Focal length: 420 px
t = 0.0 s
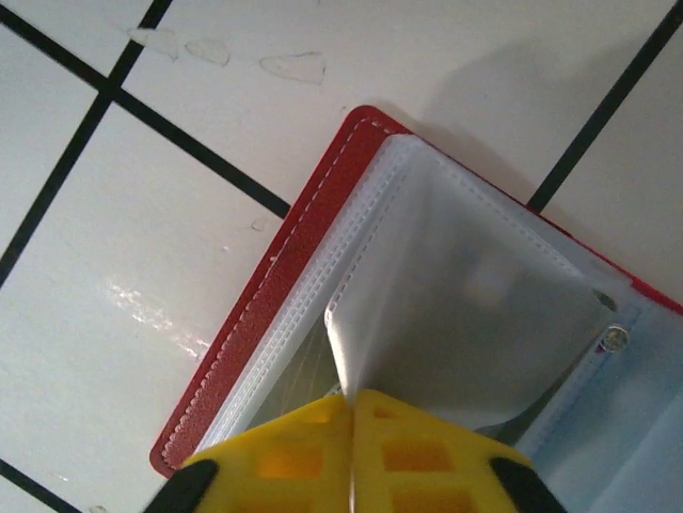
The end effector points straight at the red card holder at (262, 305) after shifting 0.8 inches left and 0.7 inches up.
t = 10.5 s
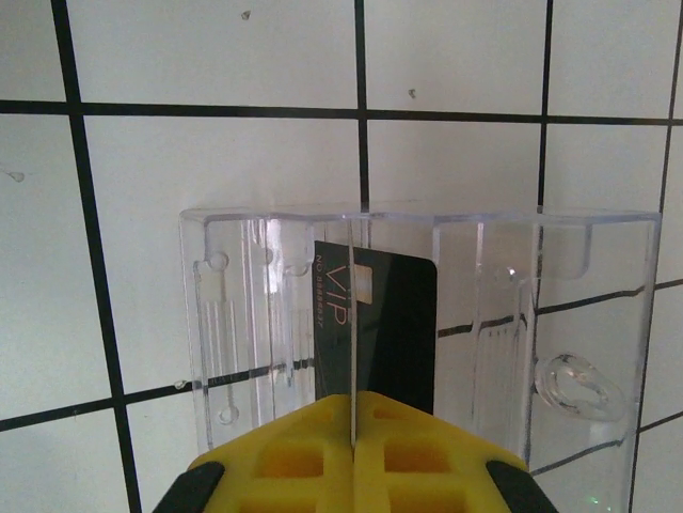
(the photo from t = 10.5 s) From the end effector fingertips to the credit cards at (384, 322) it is 1.2 inches.
